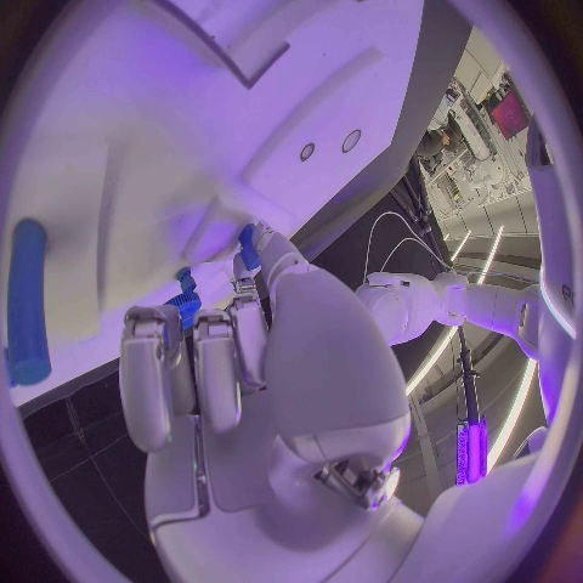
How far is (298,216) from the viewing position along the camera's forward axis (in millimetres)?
194

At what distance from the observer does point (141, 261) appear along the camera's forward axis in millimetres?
80

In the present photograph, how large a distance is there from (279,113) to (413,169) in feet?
2.339

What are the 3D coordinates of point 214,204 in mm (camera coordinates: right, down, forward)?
(-45, -44, 93)

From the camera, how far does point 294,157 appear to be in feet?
0.319

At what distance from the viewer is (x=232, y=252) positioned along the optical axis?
0.156m

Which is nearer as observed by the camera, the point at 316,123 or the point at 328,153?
the point at 316,123

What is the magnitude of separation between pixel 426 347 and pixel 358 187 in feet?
4.441

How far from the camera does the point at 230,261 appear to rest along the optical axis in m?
0.174

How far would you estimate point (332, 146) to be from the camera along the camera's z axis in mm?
108

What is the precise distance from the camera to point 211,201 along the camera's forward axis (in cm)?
9.0

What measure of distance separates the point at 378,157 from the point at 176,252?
270 millimetres

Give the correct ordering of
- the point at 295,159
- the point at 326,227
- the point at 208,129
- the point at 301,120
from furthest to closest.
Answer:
1. the point at 326,227
2. the point at 295,159
3. the point at 301,120
4. the point at 208,129

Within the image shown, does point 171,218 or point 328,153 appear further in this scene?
point 328,153

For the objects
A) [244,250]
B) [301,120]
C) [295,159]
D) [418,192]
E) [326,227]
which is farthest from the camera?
[418,192]

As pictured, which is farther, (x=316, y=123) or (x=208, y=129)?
(x=316, y=123)

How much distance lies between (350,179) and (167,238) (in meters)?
0.215

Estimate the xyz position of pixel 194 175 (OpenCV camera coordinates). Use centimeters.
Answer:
(-4.6, -4.6, 6.7)

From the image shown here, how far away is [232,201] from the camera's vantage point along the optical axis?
101 mm

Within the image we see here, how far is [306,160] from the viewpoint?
0.352 ft

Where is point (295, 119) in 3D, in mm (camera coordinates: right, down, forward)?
(5, -77, 73)

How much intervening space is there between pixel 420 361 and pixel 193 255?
152.2cm

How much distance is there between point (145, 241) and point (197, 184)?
4.1cm
